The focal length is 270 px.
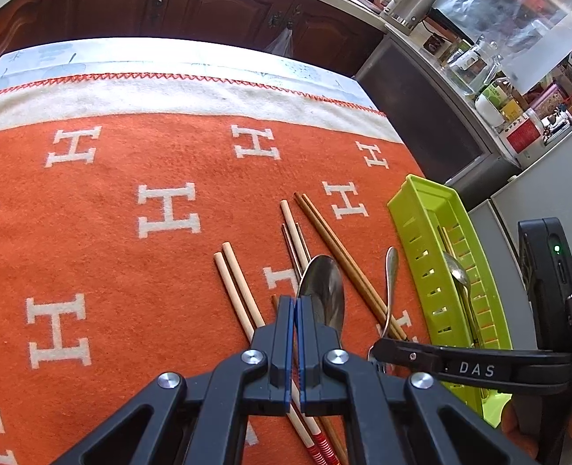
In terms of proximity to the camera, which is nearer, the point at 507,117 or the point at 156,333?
the point at 156,333

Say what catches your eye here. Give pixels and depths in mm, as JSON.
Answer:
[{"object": "large spoon", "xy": [323, 292], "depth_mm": 135}]

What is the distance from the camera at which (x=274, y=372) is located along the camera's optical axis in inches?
2.98

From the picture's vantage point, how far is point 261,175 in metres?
0.242

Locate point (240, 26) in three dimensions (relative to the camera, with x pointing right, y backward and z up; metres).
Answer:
(-0.147, -0.653, 0.631)

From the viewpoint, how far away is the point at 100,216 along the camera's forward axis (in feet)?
0.527

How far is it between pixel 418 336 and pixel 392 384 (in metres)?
0.199

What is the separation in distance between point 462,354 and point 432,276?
0.150 meters

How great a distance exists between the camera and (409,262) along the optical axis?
274mm

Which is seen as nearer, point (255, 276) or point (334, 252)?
point (255, 276)

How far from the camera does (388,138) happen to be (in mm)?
403

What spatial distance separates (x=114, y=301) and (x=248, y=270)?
0.318 ft

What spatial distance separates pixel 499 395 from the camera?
21.9cm

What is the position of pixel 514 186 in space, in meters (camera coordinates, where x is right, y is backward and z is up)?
(0.589, -0.510, 0.117)

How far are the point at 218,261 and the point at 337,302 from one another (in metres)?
0.087

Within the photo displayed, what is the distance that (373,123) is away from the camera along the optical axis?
1.328ft

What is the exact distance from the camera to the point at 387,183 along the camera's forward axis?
33.2 centimetres

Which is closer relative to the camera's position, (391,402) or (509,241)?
(391,402)
